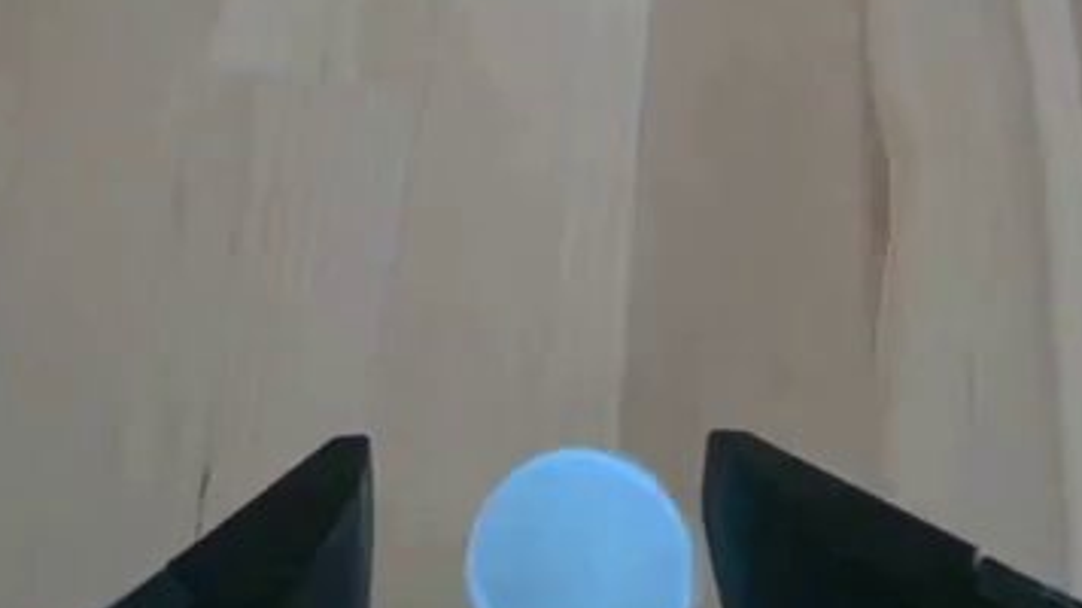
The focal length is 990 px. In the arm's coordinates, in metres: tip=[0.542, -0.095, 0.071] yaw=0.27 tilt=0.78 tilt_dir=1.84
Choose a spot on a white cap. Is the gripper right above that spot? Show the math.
White cap: pixel (578, 542)
Where the gripper would land: (542, 498)
Error right in the image ~ 0.005 m
Error up in the image ~ -0.005 m
Image right, in the arm's axes = (cos(yaw), sin(yaw)) = (cos(0.27), sin(0.27)) = (0.964, 0.267)
Image up, in the arm's axes = (-sin(yaw), cos(yaw)) = (-0.267, 0.964)
Move = error right * image right + error up * image up = 0.005 * (0.964, 0.267) + (-0.005) * (-0.267, 0.964) = (0.006, -0.003) m
New position = tip + move = (0.542, -0.095) + (0.006, -0.003) = (0.548, -0.098) m
Distance to move = sqrt(0.006**2 + (-0.003)**2) = 0.007 m
Lined up (within 0.02 m)? 0.007 < 0.02, so yes
